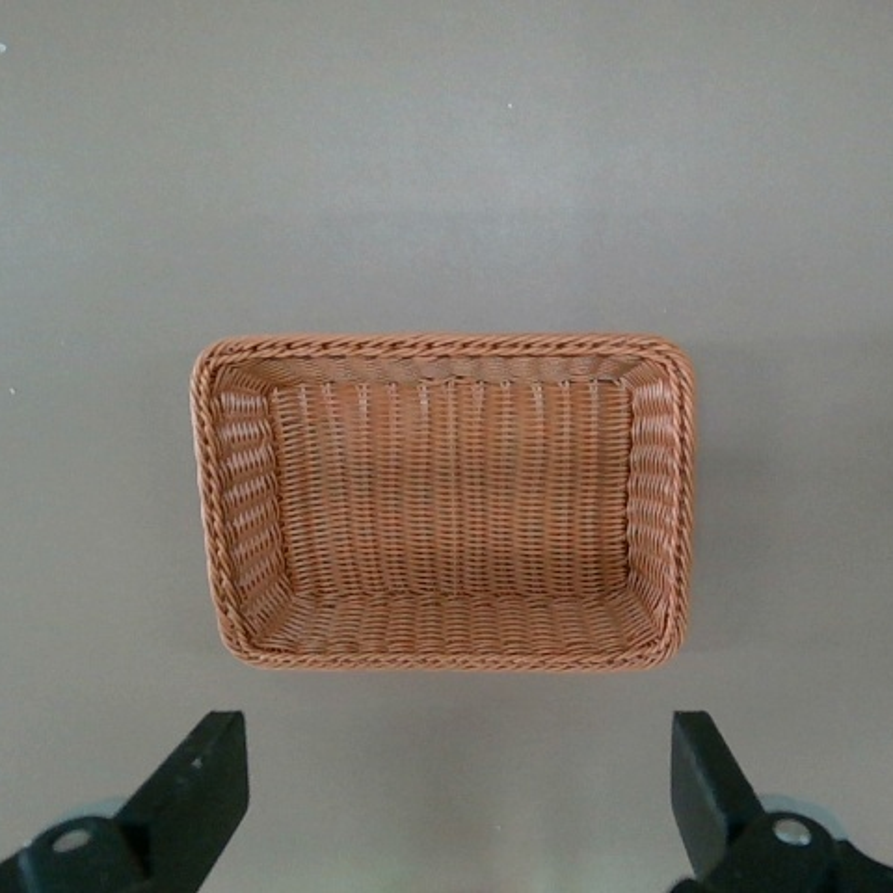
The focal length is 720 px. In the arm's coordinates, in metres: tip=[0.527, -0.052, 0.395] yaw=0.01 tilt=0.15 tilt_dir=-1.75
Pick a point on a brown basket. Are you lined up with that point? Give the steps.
Brown basket: pixel (428, 501)
Spot straight below the gripper: (506, 414)
Gap right in the image ~ -0.061 m
Gap up in the image ~ -0.066 m
Image right, in the arm's axes = (cos(yaw), sin(yaw)) = (cos(0.01), sin(0.01)) = (1.000, 0.010)
Image up, in the arm's axes = (-sin(yaw), cos(yaw)) = (-0.010, 1.000)
Move = gap right * image right + gap up * image up = -0.061 * (1.000, 0.010) + (-0.066) * (-0.010, 1.000) = (-0.060, -0.067) m
Goal = tip + move = (0.527, -0.052) + (-0.060, -0.067) = (0.467, -0.119) m
Distance to move = sqrt((-0.060)**2 + (-0.067)**2) = 0.090 m
Lined up (within 0.02 m)? 0.090 >= 0.02, so no
